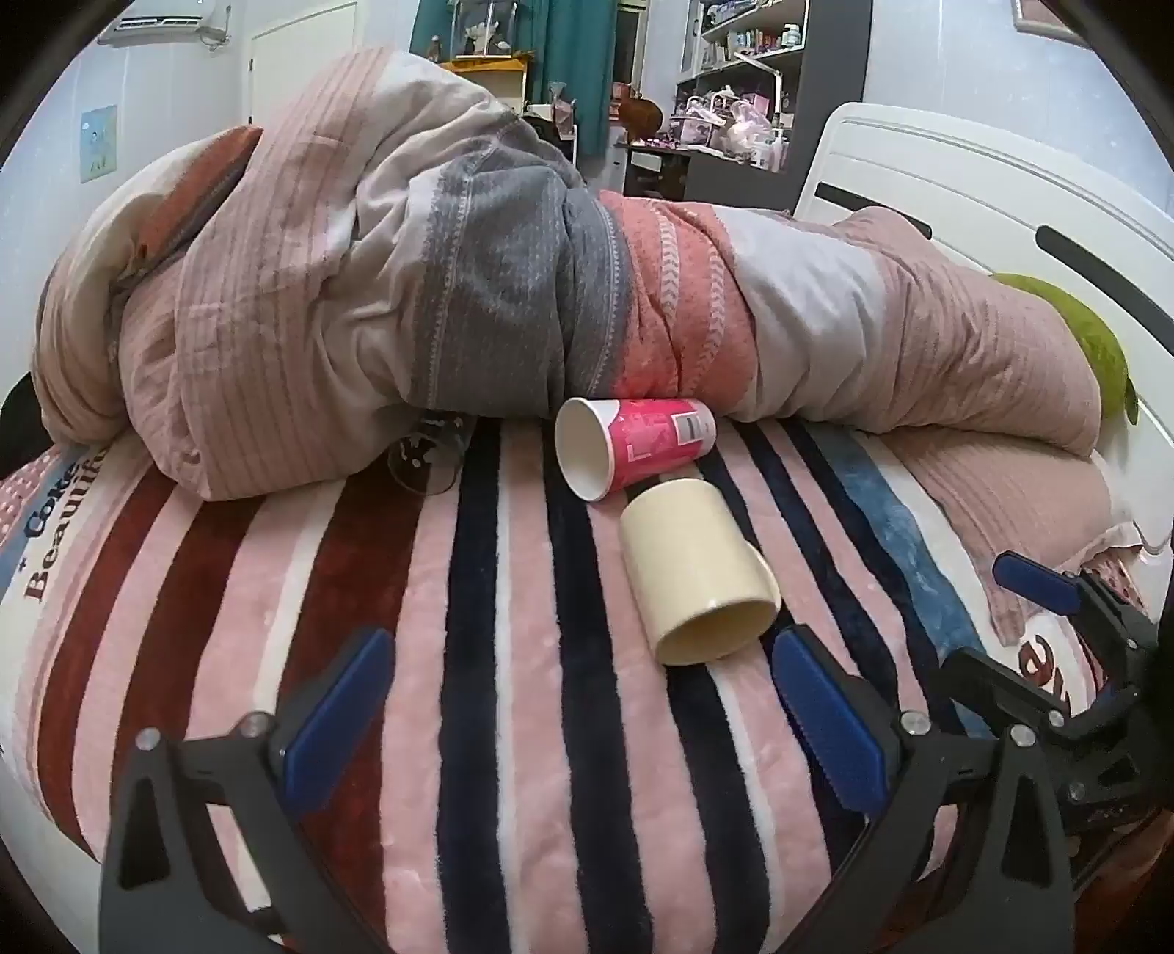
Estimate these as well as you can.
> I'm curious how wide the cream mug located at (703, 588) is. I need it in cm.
Around 8.1cm, I'd say.
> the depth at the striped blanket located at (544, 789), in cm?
Close to 20.5cm.
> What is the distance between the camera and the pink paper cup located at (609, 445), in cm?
Approximately 32.0cm.
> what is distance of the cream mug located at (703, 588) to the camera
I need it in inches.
Approximately 9.4in.
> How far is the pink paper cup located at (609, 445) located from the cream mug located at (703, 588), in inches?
About 5.0in apart.
